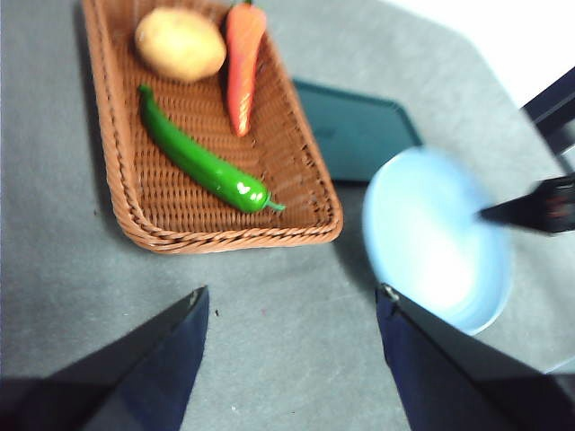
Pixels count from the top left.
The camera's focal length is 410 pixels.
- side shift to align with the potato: Left: 10.0 cm.
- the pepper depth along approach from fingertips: 22.3 cm.
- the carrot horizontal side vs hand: Left.
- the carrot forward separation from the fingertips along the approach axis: 32.7 cm.
